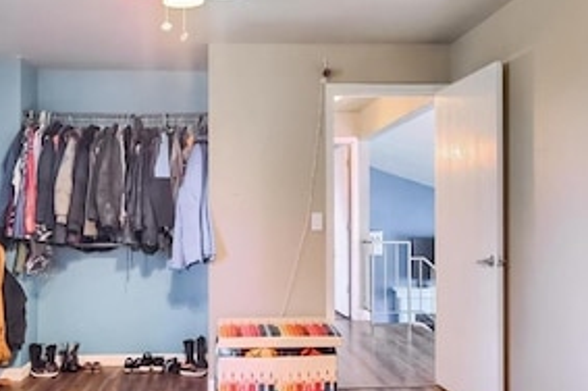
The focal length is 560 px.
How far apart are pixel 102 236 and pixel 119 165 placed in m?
0.51

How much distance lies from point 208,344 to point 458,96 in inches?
88.1

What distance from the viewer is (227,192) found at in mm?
3700

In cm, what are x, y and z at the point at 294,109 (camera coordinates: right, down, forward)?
(-3, -57, 376)

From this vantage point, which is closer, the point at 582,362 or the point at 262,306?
the point at 582,362

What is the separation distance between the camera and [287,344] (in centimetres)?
317

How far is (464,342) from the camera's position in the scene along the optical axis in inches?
133

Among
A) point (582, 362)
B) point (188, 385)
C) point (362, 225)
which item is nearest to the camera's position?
point (582, 362)

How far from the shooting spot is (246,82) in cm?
371

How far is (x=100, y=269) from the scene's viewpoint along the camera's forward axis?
4.07 metres

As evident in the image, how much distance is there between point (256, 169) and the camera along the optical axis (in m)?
3.72

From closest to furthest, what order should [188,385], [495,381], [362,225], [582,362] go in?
1. [582,362]
2. [495,381]
3. [188,385]
4. [362,225]

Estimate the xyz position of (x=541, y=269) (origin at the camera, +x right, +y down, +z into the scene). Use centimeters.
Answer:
(115, 36, 278)

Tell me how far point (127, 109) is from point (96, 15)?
1261 millimetres

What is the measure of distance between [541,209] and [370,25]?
1.43 metres

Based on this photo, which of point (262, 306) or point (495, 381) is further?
point (262, 306)

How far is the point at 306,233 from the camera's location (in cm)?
376

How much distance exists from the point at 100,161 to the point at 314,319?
1825 millimetres

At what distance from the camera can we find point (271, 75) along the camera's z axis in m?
3.73

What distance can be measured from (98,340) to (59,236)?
905 mm

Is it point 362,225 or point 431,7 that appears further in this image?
point 362,225

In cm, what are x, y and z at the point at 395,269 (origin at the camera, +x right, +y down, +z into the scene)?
(121, 93, 703)

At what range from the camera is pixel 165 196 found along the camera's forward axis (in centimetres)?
378
